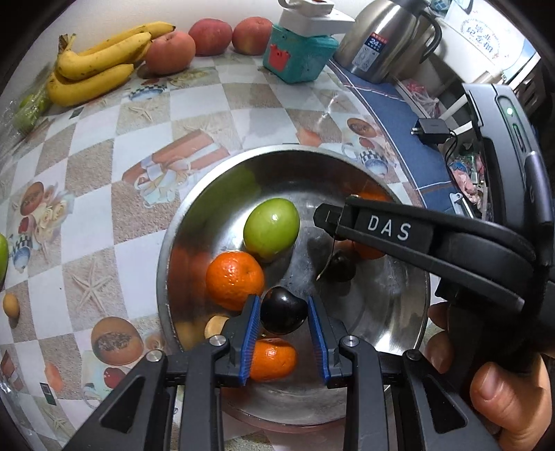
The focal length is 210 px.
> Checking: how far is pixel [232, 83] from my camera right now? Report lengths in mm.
approx. 217 millimetres
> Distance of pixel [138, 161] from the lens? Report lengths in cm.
approx. 16.0 centimetres
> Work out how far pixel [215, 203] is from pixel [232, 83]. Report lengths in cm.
approx. 19.3 centimetres
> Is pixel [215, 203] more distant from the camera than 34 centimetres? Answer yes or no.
no
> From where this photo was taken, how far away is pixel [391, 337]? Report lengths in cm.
approx. 17.8 centimetres
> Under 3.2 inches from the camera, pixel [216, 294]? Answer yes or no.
no
